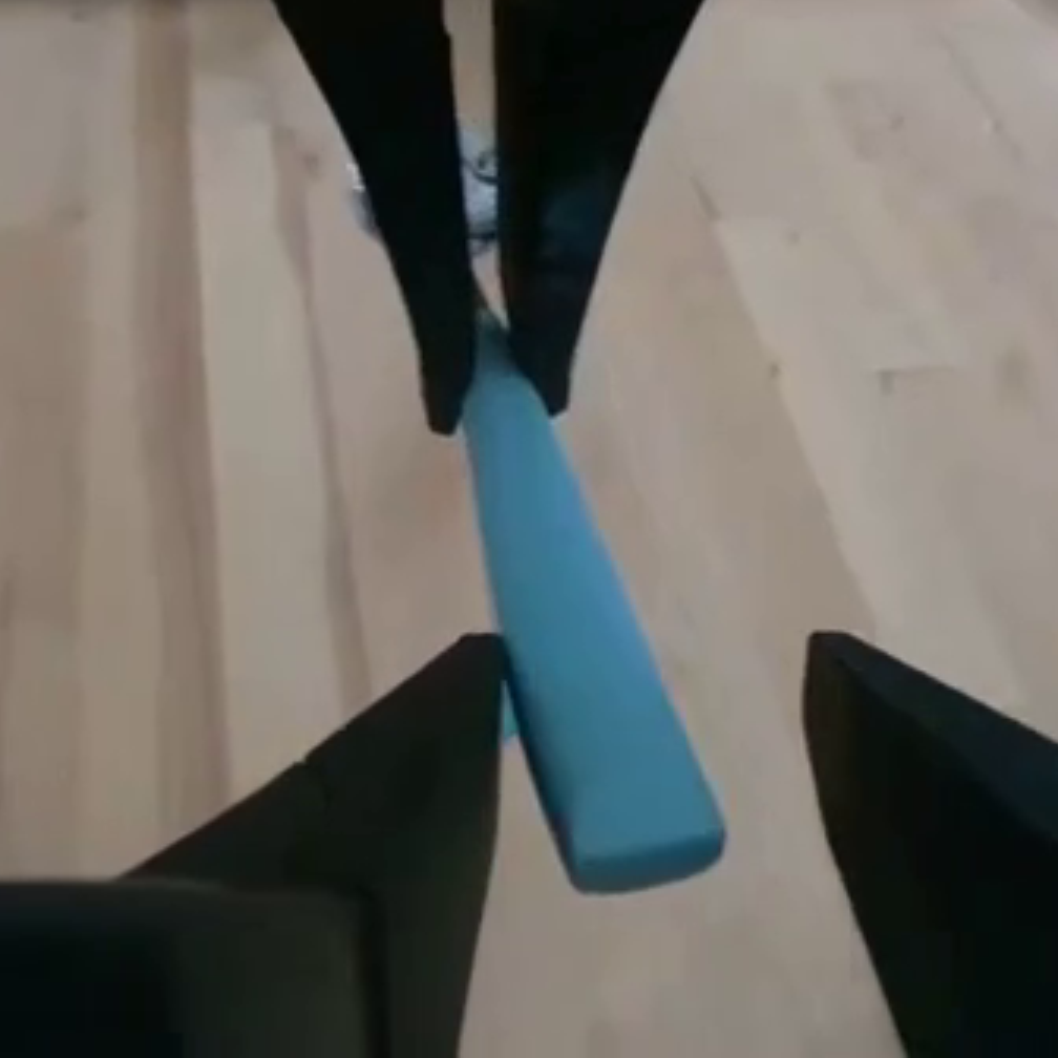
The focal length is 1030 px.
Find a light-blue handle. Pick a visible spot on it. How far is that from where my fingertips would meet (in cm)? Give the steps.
Where the fingertips would meet: at (651, 672), depth ≈ 10.9 cm
Light-blue handle: at (628, 804), depth ≈ 8.8 cm
Forward = object depth - fingertip depth = 8.8 - 10.9 = -2.1 cm
Right of the fingertips ≈ -0.4 cm
Down from the fingertips ≈ 0.8 cm
Straight-line distance = sqrt(forward^2 + right^2 + down^2) = sqrt((-2.1)^2 + (-0.4)^2 + 0.8^2) = 2.3 cm
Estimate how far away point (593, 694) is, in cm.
9.6
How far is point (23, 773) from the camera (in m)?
0.322
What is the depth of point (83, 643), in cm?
34.6
